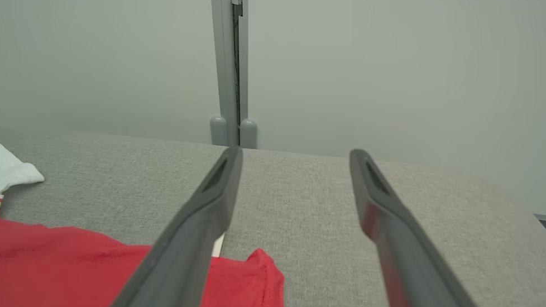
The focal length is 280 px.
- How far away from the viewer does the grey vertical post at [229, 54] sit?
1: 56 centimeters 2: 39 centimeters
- 1
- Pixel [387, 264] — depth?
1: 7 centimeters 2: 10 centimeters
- 1
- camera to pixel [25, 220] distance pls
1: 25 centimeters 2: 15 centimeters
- 1
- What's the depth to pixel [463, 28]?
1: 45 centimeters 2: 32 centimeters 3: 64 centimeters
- 1
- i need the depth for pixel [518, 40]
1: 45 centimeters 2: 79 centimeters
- 1
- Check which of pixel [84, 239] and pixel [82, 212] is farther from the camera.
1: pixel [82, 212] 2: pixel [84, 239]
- 1
